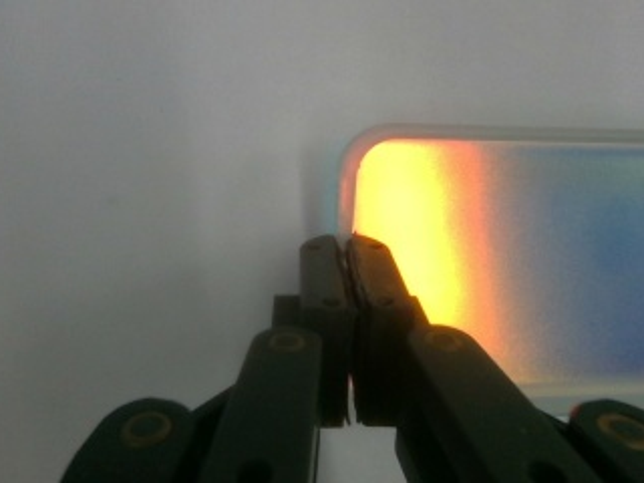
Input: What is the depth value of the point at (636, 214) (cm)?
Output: 9.6 cm.
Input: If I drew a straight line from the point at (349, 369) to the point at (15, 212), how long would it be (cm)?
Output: 9.6 cm.
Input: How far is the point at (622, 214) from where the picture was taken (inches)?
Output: 3.8 in.
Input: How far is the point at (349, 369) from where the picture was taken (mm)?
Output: 80 mm.
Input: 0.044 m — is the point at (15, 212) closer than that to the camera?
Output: No.
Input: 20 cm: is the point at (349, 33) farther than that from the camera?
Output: No.
